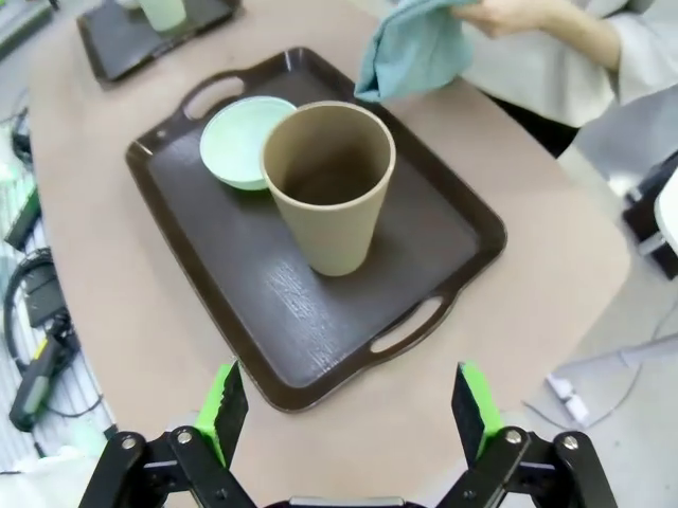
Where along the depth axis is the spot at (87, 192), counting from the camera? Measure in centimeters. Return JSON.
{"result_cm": 43.2}
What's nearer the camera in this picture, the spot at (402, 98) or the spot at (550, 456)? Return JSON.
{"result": "spot at (550, 456)"}
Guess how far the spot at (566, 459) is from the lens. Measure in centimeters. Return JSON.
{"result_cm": 7.6}
